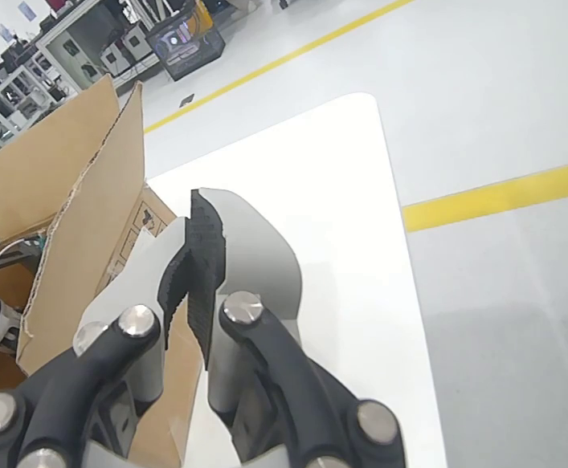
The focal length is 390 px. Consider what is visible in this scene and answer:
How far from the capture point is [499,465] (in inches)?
31.02

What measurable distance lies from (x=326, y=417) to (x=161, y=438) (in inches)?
12.38

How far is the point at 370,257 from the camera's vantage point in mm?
405

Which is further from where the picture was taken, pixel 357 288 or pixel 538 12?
pixel 538 12

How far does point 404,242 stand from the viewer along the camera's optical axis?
39.8 cm

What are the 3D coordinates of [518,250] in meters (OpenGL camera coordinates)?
(0.556, -0.039, -1.046)

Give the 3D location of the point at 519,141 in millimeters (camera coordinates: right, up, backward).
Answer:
(680, 270, -1256)

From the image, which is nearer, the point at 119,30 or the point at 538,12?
the point at 538,12

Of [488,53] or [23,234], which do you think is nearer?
[23,234]

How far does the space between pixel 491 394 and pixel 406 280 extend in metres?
0.652

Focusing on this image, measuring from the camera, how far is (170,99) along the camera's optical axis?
9.232 feet

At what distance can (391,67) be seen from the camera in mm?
1791

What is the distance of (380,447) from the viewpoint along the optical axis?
0.230 feet

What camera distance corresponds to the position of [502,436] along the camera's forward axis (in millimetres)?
817

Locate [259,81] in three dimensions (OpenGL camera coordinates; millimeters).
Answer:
(-157, 912, -2299)

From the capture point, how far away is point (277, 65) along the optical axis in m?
2.326

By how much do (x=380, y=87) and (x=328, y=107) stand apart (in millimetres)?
1259

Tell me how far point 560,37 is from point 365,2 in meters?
1.199

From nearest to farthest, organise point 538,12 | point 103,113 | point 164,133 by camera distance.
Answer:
point 103,113 < point 538,12 < point 164,133

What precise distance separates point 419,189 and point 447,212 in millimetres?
131

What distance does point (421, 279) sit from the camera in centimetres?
109.9

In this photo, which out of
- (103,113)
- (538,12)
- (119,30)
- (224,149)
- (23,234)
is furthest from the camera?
(119,30)
